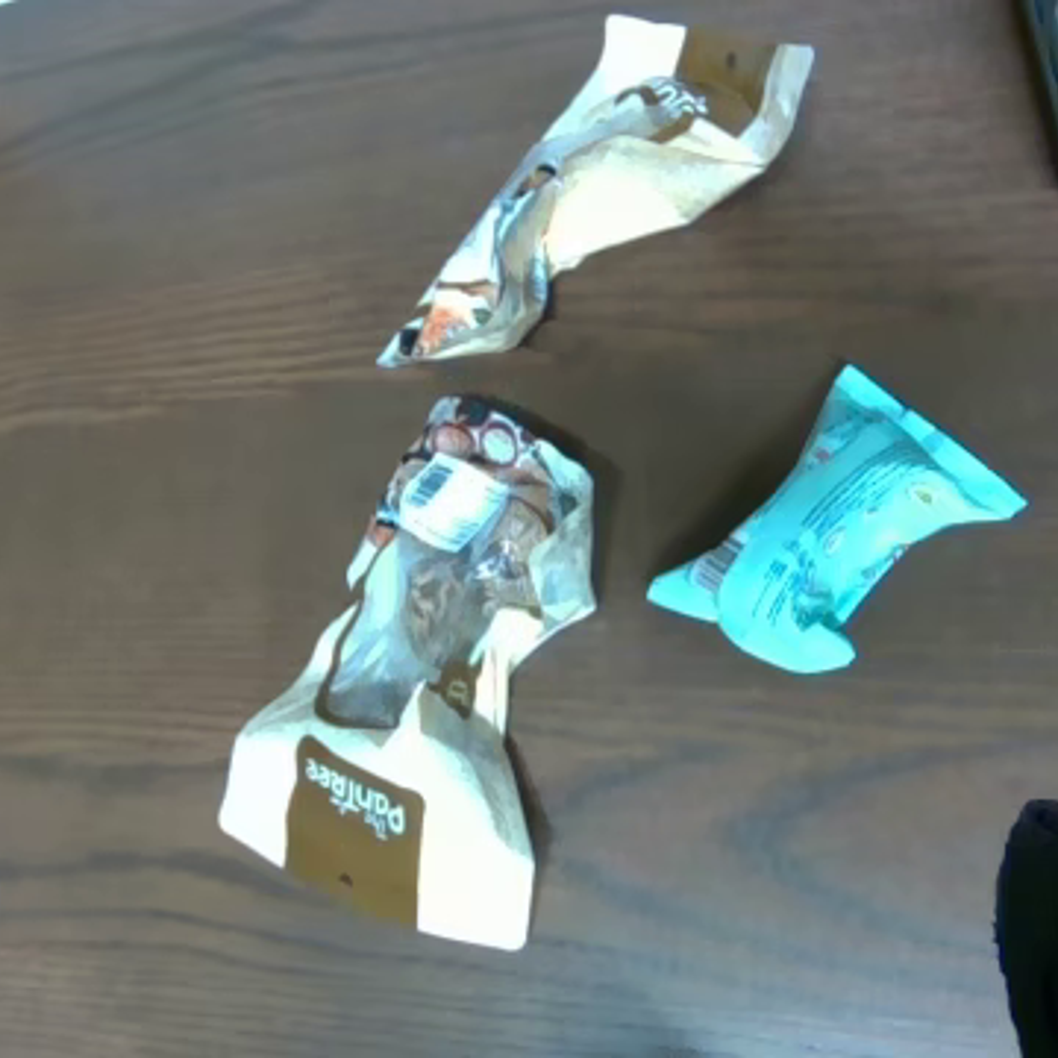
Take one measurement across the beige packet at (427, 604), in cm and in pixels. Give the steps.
Actual size ~ 22.4 cm
Edge pixels: (366, 909), (469, 397)
Size in the image = sqrt((469 - 366)**2 + (909 - 397)**2) = 522 px
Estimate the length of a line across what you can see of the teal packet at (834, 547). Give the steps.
Actual size ~ 11.4 cm
Edge pixels: (743, 649), (938, 432)
Size in the image = sqrt((938 - 743)**2 + (649 - 432)**2) = 292 px
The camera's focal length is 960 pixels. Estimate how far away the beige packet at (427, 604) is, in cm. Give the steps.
Depth = focal length * actual size / size in the image = 960 * 22.4 / 522 = 41.2 cm
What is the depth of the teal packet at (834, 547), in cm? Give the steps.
Depth = focal length * actual size / size in the image = 960 * 11.4 / 292 = 37.5 cm
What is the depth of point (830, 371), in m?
0.411
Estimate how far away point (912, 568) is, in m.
0.376
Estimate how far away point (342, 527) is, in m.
0.468
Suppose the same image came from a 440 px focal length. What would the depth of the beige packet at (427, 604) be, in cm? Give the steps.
Depth = focal length * actual size / size in the image = 440 * 22.4 / 522 = 18.9 cm
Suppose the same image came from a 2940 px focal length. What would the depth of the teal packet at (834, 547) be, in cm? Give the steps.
Depth = focal length * actual size / size in the image = 2940 * 11.4 / 292 = 114.8 cm
